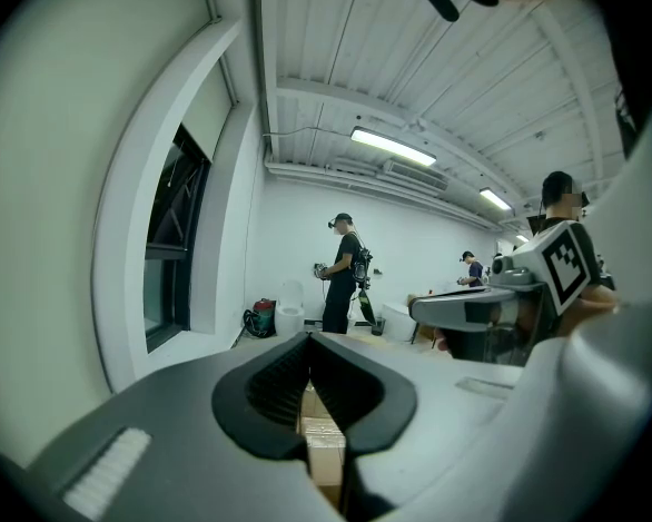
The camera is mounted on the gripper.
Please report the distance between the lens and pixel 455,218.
11.9 feet

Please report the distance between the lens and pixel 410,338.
8.2 feet

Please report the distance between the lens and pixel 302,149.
7.7 feet

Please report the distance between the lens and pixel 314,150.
7.7 feet

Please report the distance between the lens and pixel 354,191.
9.5 feet

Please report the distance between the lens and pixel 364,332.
8.9 feet

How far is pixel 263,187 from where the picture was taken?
7.8 feet

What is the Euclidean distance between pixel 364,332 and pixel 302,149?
10.3 feet

